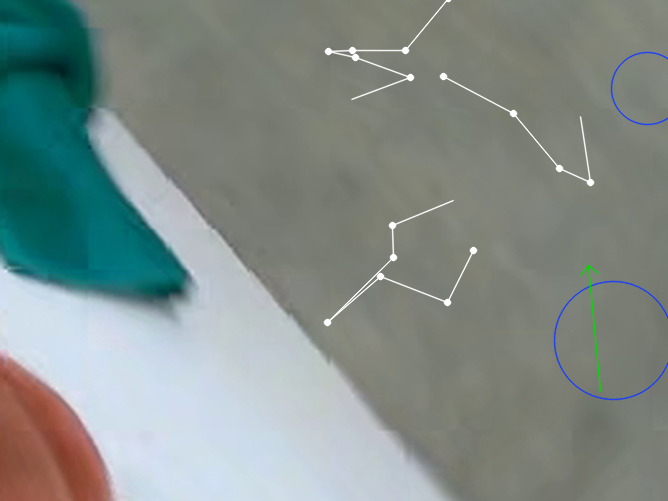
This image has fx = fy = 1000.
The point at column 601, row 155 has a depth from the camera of 0.68 m.
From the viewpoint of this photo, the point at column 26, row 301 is 0.43 m away.
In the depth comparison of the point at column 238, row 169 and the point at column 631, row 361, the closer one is the point at column 631, row 361.
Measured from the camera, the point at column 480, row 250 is 0.70 m away.
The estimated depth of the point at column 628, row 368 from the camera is 0.66 m.
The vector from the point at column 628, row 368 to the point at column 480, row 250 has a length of 0.12 m.
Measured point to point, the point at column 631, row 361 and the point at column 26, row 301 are 0.39 m apart.
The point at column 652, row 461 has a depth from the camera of 0.65 m.
